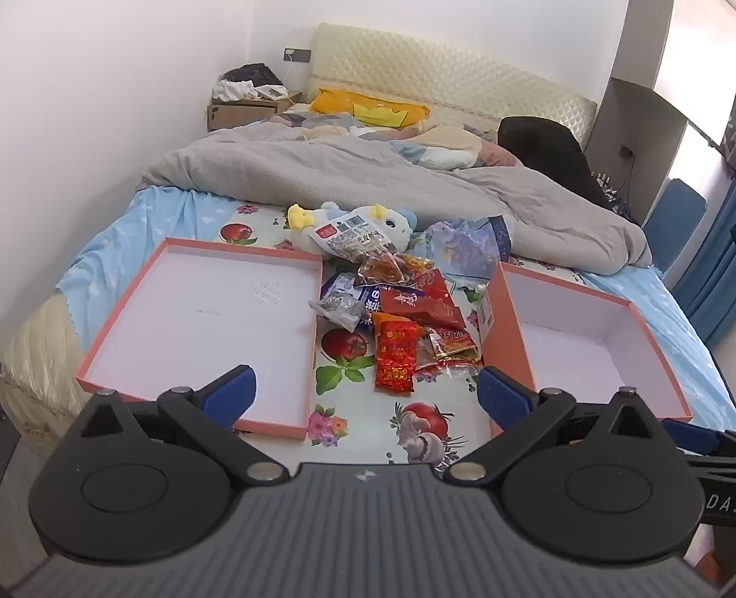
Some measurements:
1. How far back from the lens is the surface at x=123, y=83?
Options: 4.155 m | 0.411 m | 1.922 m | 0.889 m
0.889 m
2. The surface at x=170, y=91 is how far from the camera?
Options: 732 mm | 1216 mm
1216 mm
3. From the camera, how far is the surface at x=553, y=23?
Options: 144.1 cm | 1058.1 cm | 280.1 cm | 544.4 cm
144.1 cm
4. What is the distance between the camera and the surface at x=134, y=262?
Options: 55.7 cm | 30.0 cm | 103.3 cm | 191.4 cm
55.7 cm
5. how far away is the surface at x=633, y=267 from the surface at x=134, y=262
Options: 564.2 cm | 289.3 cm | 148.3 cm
148.3 cm
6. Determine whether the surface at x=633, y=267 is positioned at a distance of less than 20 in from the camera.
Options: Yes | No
No
